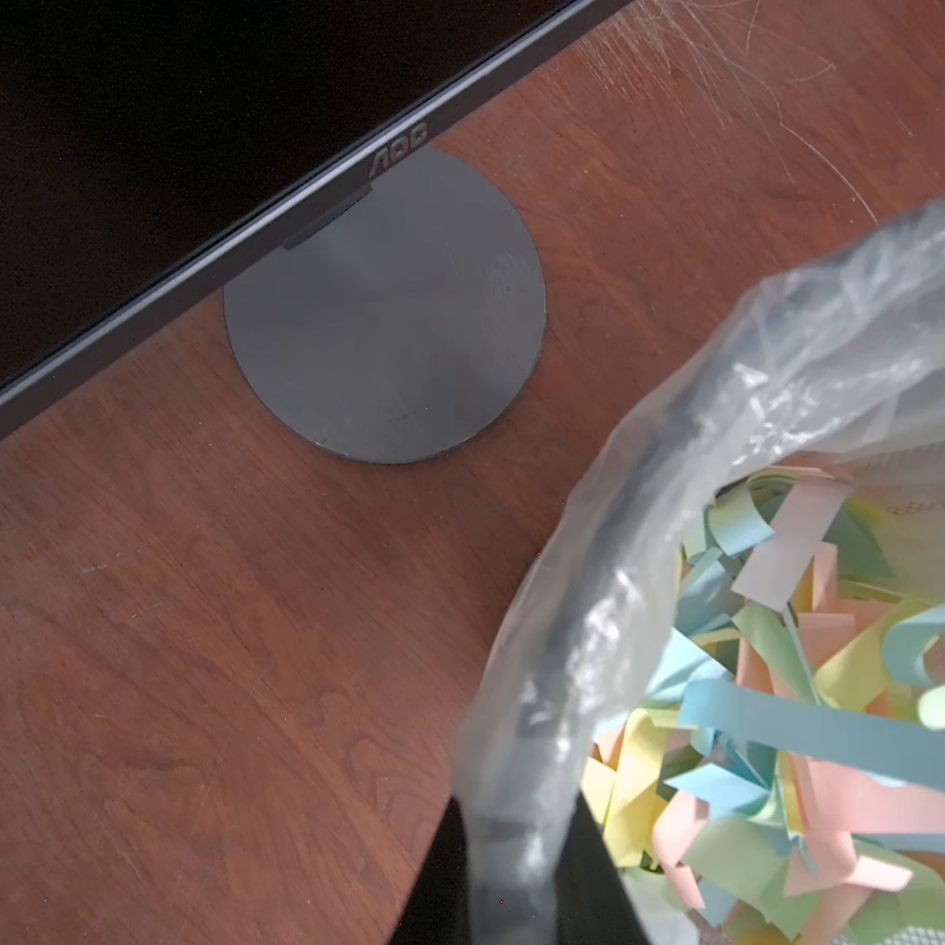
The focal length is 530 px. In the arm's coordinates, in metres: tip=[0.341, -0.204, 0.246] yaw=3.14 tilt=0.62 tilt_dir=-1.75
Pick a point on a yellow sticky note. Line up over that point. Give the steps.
Yellow sticky note: pixel (602, 779)
Spot straight below the gripper: (525, 777)
Error right in the image ≈ 0.042 m
Error up in the image ≈ -0.039 m
Image right, in the arm's axes = (cos(yaw), sin(yaw)) = (cos(3.14), sin(3.14)) = (-1.000, 0.002)
Image up, in the arm's axes = (-sin(yaw), cos(yaw)) = (-0.002, -1.000)
Move = error right · image right + error up · image up = 0.042 · (-1.000, 0.002) + (-0.039) · (-0.002, -1.000) = (-0.042, 0.039) m
New position = tip + move = (0.341, -0.204) + (-0.042, 0.039) = (0.299, -0.165) m
Length of the move = √((-0.042)² + 0.039²) = 0.057 m
Lined up before the move (within 0.02 m)? 0.057 ≥ 0.02, so no
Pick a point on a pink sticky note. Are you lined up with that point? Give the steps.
Pink sticky note: pixel (854, 805)
Spot straight below the gripper: (525, 777)
Error right in the image ≈ 0.111 m
Error up in the image ≈ -0.035 m
Image right, in the arm's axes = (cos(yaw), sin(yaw)) = (cos(3.14), sin(3.14)) = (-1.000, 0.002)
Image up, in the arm's axes = (-sin(yaw), cos(yaw)) = (-0.002, -1.000)
Move = error right · image right + error up · image up = 0.111 · (-1.000, 0.002) + (-0.035) · (-0.002, -1.000) = (-0.111, 0.035) m
New position = tip + move = (0.341, -0.204) + (-0.111, 0.035) = (0.230, -0.169) m
Length of the move = √((-0.111)² + 0.035²) = 0.116 m
Lined up (within 0.02 m)? 0.116 ≥ 0.02, so no
